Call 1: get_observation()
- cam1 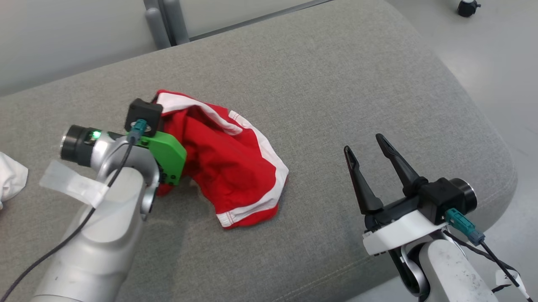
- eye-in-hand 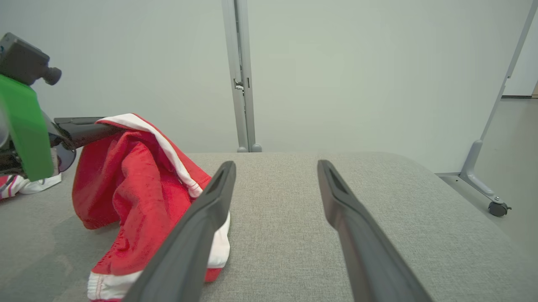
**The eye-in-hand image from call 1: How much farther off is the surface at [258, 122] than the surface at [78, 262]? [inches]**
22

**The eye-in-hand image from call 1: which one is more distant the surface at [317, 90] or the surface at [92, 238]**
surface at [317, 90]

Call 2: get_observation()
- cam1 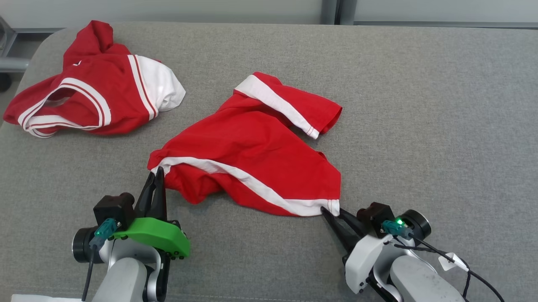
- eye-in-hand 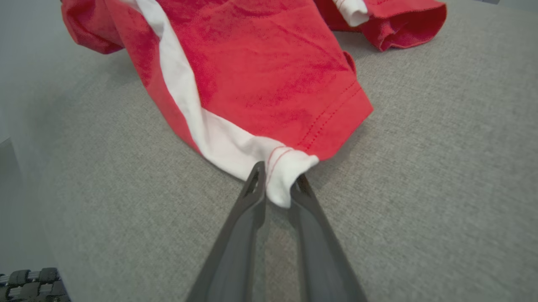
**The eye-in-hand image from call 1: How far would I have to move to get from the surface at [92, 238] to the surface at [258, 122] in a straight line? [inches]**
24

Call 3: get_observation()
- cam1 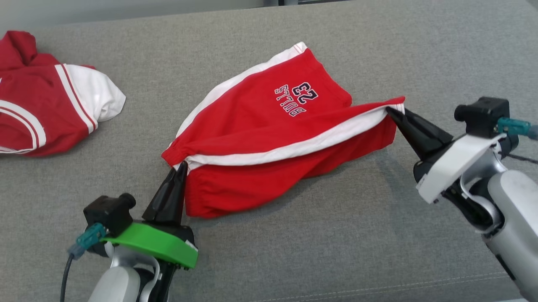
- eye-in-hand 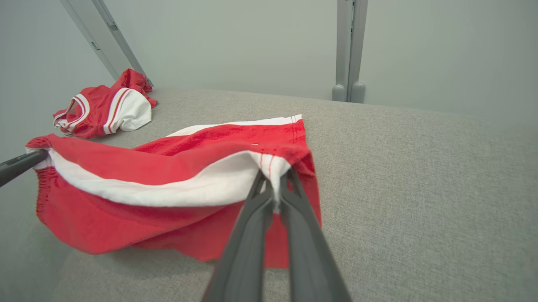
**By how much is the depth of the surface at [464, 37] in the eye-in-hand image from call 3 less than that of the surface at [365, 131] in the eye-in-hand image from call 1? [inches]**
14

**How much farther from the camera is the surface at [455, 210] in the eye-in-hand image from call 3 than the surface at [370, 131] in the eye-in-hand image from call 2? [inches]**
3

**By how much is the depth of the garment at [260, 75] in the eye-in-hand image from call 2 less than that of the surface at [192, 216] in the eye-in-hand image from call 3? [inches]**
1

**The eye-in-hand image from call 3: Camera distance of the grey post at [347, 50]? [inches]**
22

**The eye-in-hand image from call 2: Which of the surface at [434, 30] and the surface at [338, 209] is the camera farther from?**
surface at [434, 30]

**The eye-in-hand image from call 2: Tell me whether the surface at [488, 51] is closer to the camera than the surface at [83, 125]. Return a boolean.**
true

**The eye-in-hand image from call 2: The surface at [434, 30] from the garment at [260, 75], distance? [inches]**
5

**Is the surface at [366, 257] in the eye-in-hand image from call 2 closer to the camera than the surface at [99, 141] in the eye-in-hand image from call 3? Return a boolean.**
true

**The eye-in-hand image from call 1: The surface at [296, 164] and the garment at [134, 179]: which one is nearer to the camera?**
garment at [134, 179]

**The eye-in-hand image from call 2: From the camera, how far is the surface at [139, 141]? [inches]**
6

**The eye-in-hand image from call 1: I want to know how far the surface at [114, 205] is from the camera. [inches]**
8

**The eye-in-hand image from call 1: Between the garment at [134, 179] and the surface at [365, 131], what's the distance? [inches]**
31

